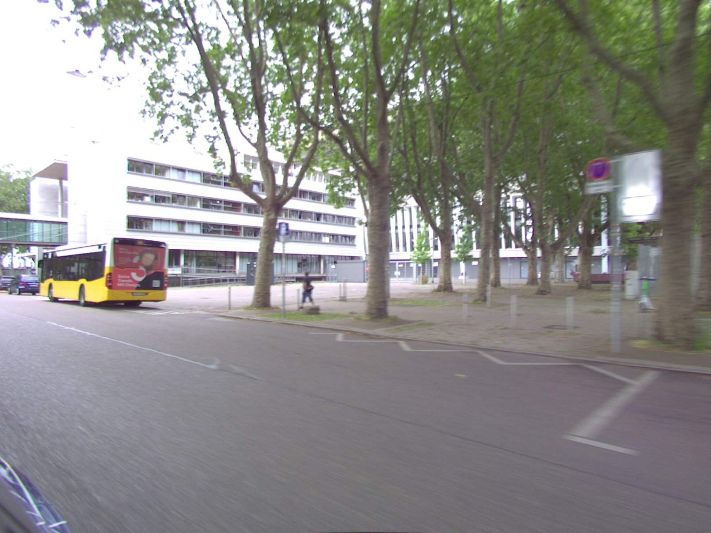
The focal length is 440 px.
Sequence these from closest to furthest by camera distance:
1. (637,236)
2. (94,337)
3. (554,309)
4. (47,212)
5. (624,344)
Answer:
1. (624,344)
2. (94,337)
3. (554,309)
4. (637,236)
5. (47,212)

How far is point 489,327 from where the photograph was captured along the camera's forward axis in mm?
12399

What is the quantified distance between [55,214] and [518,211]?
196 feet

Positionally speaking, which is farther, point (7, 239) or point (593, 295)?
point (7, 239)

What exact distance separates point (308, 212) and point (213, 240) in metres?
15.5

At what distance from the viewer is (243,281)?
180 feet

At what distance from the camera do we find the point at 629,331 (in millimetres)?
11132

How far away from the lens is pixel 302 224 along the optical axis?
6376 centimetres

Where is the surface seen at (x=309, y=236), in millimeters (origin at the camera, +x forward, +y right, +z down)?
(68721, -7061, -4432)

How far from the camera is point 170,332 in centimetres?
1213

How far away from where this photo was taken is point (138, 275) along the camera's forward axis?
1960cm

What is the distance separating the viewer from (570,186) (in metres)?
26.7

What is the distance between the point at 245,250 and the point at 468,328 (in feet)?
157

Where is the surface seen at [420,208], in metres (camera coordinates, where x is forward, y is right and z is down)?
(28.96, 4.31, -3.69)

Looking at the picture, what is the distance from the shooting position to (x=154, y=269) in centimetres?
2026

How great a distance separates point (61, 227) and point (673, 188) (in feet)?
217

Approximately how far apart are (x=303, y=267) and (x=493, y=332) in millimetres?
55288

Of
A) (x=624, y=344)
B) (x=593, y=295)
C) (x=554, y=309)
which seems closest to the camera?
(x=624, y=344)

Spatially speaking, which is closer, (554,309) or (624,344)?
(624,344)

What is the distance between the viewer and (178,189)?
50.8 m

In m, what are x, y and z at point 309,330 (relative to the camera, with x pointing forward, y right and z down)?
(12.83, -1.31, 1.80)

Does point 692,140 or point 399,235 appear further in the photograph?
point 399,235

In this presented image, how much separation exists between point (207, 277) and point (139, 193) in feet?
39.5
